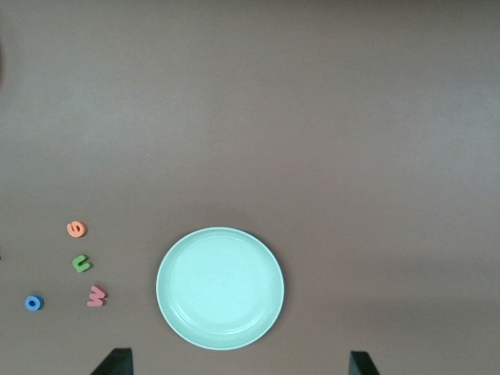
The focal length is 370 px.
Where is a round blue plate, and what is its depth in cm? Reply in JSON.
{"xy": [221, 289], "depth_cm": 59.1}
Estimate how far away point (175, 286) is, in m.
0.59
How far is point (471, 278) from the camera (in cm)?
58.5
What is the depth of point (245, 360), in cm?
61.3
